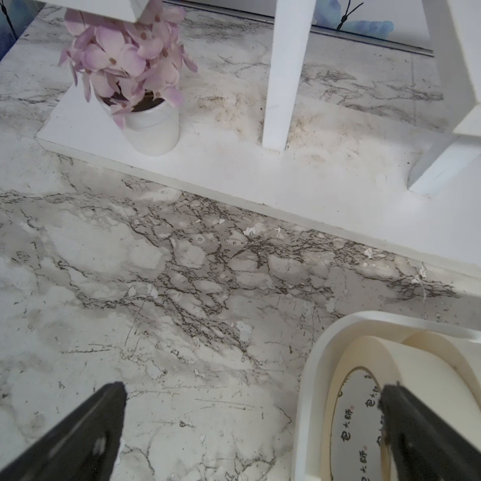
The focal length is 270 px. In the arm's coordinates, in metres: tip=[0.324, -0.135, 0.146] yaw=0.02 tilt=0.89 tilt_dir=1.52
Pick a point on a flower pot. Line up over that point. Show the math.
Flower pot: pixel (150, 131)
Going straight down, the gripper lands at: (236, 384)
Offset right in the image ~ -0.082 m
Offset up in the image ~ 0.190 m
Image right, in the arm's axes = (cos(yaw), sin(yaw)) = (cos(0.02), sin(0.02)) = (1.000, 0.020)
Image up, in the arm's axes = (-sin(yaw), cos(yaw)) = (-0.020, 1.000)
Move = offset right * image right + offset up * image up = -0.082 * (1.000, 0.020) + 0.190 * (-0.020, 1.000) = (-0.086, 0.188) m
Target = tip + move = (0.324, -0.135) + (-0.086, 0.188) = (0.238, 0.053) m
Distance to move = sqrt((-0.086)**2 + 0.188**2) = 0.207 m
Already lined up (within 0.02 m)? 0.207 >= 0.02, so no
